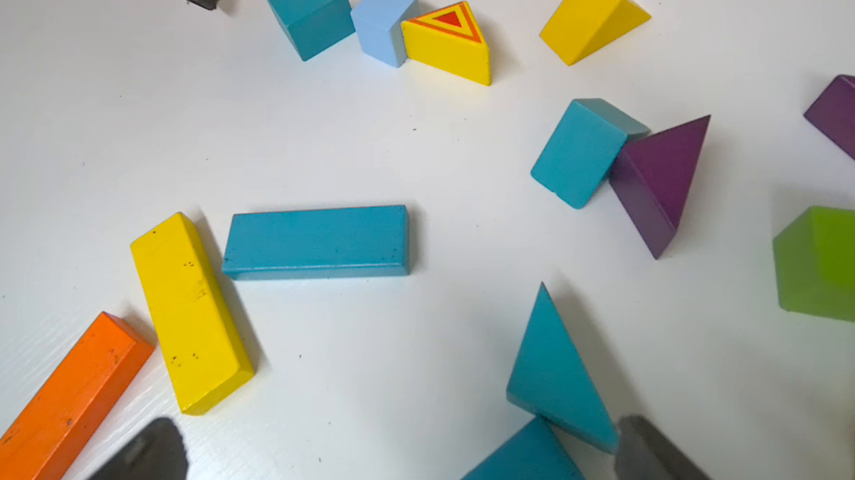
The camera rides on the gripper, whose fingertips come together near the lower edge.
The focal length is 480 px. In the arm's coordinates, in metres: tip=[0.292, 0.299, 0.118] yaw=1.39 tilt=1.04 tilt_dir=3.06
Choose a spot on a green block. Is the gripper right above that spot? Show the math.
Green block: pixel (848, 264)
Where the gripper would land: (441, 474)
Error right in the picture ≈ 0.150 m
Error up in the picture ≈ 0.059 m
Picture right, in the arm's axes = (cos(yaw), sin(yaw)) = (cos(1.39), sin(1.39)) = (0.180, 0.984)
Picture up, in the arm's axes = (-sin(yaw), cos(yaw)) = (-0.984, 0.180)
Move = error right × picture right + error up × picture up = 0.150 × (0.180, 0.984) + 0.059 × (-0.984, 0.180) = (-0.031, 0.158) m
Target = tip + move = (0.292, 0.299) + (-0.031, 0.158) = (0.261, 0.457) m
Distance to move = √((-0.031)² + 0.158²) = 0.161 m
Lined up (within 0.02 m)? 0.161 ≥ 0.02, so no
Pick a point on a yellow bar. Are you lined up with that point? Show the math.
Yellow bar: pixel (191, 311)
Where the gripper would land: (441, 474)
Error right in the picture ≈ -0.115 m
Error up in the picture ≈ 0.061 m
Picture right, in the arm's axes = (cos(yaw), sin(yaw)) = (cos(1.39), sin(1.39)) = (0.180, 0.984)
Picture up, in the arm's axes = (-sin(yaw), cos(yaw)) = (-0.984, 0.180)
Move = error right × picture right + error up × picture up = -0.115 × (0.180, 0.984) + 0.061 × (-0.984, 0.180) = (-0.081, -0.102) m
Target = tip + move = (0.292, 0.299) + (-0.081, -0.102) = (0.211, 0.197) m
Distance to move = √((-0.081)² + (-0.102)²) = 0.130 m
Lined up (within 0.02 m)? 0.130 ≥ 0.02, so no
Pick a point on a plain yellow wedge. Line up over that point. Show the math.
Plain yellow wedge: pixel (592, 16)
Where the gripper would land: (441, 474)
Error right in the picture ≈ 0.094 m
Error up in the picture ≈ 0.199 m
Picture right, in the arm's axes = (cos(yaw), sin(yaw)) = (cos(1.39), sin(1.39)) = (0.180, 0.984)
Picture up, in the arm's axes = (-sin(yaw), cos(yaw)) = (-0.984, 0.180)
Move = error right × picture right + error up × picture up = 0.094 × (0.180, 0.984) + 0.199 × (-0.984, 0.180) = (-0.179, 0.128) m
Target = tip + move = (0.292, 0.299) + (-0.179, 0.128) = (0.113, 0.427) m
Distance to move = √((-0.179)² + 0.128²) = 0.220 m
Lined up before the move (within 0.02 m)? 0.220 ≥ 0.02, so no
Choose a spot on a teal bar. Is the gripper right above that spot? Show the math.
Teal bar: pixel (317, 240)
Where the gripper would land: (441, 474)
Error right in the picture ≈ -0.053 m
Error up in the picture ≈ 0.090 m
Picture right, in the arm's axes = (cos(yaw), sin(yaw)) = (cos(1.39), sin(1.39)) = (0.180, 0.984)
Picture up, in the arm's axes = (-sin(yaw), cos(yaw)) = (-0.984, 0.180)
Move = error right × picture right + error up × picture up = -0.053 × (0.180, 0.984) + 0.090 × (-0.984, 0.180) = (-0.098, -0.036) m
Target = tip + move = (0.292, 0.299) + (-0.098, -0.036) = (0.194, 0.263) m
Distance to move = √((-0.098)² + (-0.036)²) = 0.104 m
Lined up (within 0.02 m)? 0.104 ≥ 0.02, so no
